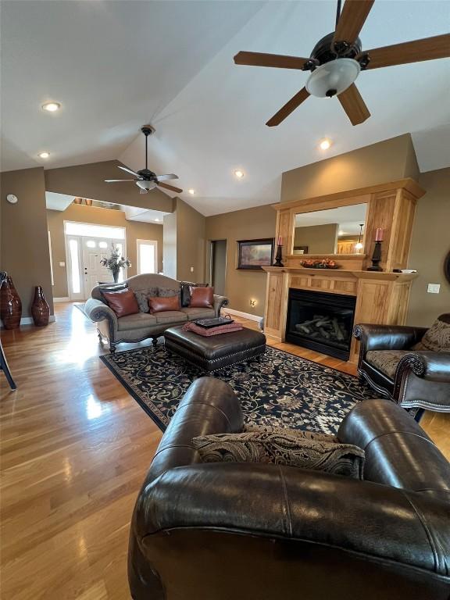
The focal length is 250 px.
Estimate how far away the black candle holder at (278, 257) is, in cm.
434.4
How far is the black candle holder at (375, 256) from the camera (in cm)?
311.9
